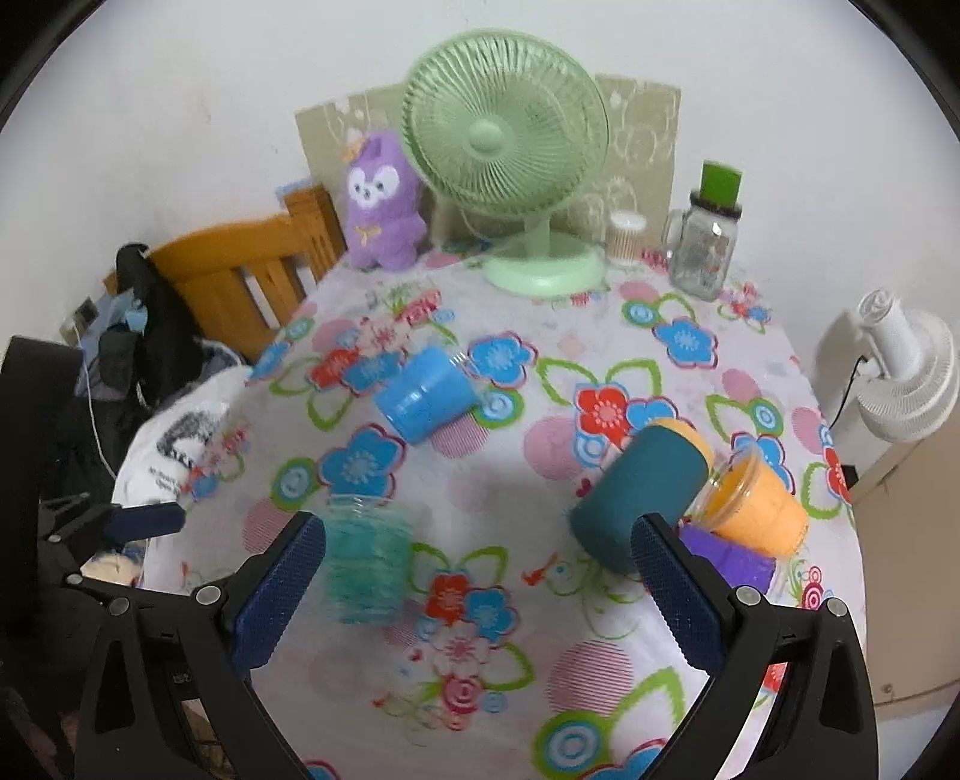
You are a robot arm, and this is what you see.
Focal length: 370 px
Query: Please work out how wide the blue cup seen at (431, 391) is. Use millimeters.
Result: 74mm.
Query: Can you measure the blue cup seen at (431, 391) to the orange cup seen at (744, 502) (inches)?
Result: 9.7in.
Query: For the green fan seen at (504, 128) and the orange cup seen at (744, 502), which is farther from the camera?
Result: The green fan.
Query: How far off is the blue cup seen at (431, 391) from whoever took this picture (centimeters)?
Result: 29.3cm.
